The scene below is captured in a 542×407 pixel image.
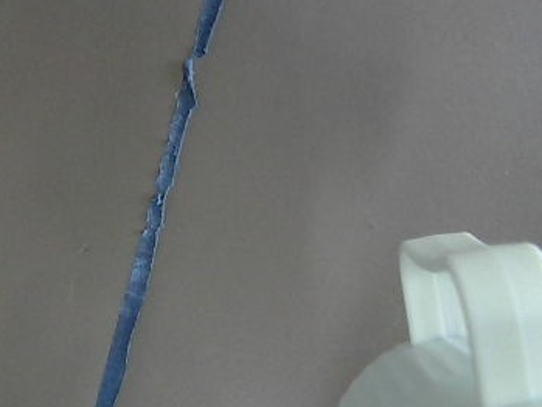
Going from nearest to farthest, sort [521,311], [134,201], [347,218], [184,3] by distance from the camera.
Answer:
[521,311], [184,3], [134,201], [347,218]

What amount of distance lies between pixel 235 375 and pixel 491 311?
259 mm

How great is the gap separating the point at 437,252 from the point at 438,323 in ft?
0.085

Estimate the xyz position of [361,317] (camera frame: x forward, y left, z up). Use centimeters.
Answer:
(38.2, -4.8, -6.0)

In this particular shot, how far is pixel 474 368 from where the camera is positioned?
139 mm

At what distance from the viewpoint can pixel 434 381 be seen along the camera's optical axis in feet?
0.528

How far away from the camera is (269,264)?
1.188ft

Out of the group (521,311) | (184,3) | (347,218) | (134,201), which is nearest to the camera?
(521,311)

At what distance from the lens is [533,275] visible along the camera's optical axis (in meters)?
0.139

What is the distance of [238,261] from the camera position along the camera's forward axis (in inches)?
14.11

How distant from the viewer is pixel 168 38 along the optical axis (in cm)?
31.9

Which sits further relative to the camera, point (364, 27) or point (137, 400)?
point (137, 400)

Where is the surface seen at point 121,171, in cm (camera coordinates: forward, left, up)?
(33.3, 6.8, 1.5)

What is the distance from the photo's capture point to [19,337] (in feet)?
1.140

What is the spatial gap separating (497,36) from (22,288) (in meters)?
0.257

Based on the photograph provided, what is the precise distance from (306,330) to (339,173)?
0.279 ft

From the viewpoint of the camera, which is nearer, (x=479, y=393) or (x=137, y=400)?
(x=479, y=393)

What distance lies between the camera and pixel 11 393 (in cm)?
35.5

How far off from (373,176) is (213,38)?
105 mm

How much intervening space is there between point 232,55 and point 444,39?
104 millimetres

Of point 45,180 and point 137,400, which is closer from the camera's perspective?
point 45,180

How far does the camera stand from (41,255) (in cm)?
33.7

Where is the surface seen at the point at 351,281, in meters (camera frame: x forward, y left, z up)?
(0.375, -0.042, -0.041)
